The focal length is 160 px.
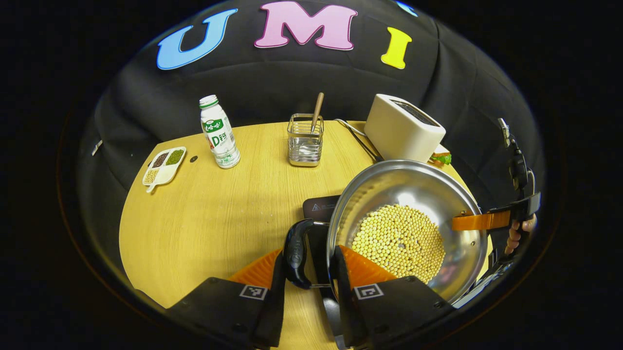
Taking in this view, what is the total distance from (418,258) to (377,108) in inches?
16.62

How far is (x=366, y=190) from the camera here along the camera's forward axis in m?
0.21

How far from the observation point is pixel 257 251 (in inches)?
8.83

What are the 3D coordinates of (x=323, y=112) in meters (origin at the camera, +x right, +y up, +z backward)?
(0.051, 0.329, -0.621)

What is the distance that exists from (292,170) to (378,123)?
280 mm

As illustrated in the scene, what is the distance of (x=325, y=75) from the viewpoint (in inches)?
18.74

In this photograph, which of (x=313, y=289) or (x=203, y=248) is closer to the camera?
(x=313, y=289)

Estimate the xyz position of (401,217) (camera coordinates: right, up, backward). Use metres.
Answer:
(0.154, -0.074, -0.229)

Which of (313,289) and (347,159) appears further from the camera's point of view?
(347,159)

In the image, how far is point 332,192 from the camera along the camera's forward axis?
0.32 metres

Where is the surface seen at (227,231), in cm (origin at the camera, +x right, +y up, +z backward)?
(-15.6, -10.9, -24.3)

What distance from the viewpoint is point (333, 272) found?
4.34 inches

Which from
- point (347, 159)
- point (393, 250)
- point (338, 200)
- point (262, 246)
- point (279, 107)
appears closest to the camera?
point (338, 200)

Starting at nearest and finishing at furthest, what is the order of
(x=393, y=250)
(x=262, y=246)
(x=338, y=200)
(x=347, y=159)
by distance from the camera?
(x=338, y=200) < (x=393, y=250) < (x=262, y=246) < (x=347, y=159)

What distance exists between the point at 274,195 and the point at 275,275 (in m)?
0.23

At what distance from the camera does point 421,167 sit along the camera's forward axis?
0.682ft

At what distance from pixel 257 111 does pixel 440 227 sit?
692mm

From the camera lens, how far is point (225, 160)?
0.33m

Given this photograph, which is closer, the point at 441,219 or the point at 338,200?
the point at 338,200

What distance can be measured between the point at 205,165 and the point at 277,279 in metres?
0.41

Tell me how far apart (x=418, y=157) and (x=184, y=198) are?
0.56 metres

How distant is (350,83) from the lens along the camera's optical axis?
1.703ft

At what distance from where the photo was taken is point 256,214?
0.904 feet
